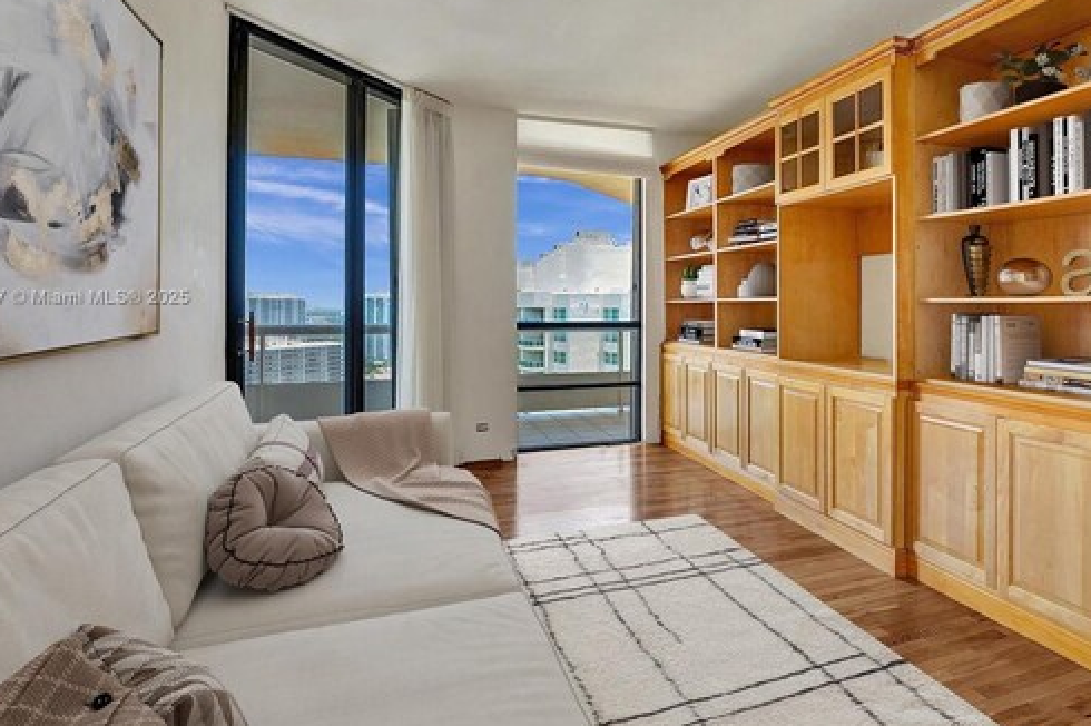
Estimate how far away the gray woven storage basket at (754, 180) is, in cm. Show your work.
Edge pixels: (731, 178), (773, 178)
Real size ≈ 29.3 cm
Size in pixels = 773 - 731 = 42 px
Focal length ≈ 620 px
Depth = focal length × real size / size in pixels = 620 × 29.3 / 42 = 432.5 cm
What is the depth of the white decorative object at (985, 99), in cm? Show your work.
Edge pixels: (958, 105), (1011, 93)
Real size ≈ 23.1 cm
Size in pixels = √((1011 - 958)² + (105 - 93)²) = 54 px
Depth = focal length × real size / size in pixels = 620 × 23.1 / 54 = 265.2 cm
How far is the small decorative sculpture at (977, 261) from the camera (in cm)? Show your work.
Edge pixels: (974, 224), (978, 297)
Real size ≈ 32.0 cm
Size in pixels = √((978 - 974)² + (297 - 224)²) = 73 px
Depth = focal length × real size / size in pixels = 620 × 32.0 / 73 = 271.8 cm
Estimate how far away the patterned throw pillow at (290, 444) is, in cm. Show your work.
Edge pixels: (251, 451), (323, 476)
Real size ≈ 26.7 cm
Size in pixels = √((323 - 251)² + (476 - 451)²) = 76 px
Depth = focal length × real size / size in pixels = 620 × 26.7 / 76 = 217.8 cm
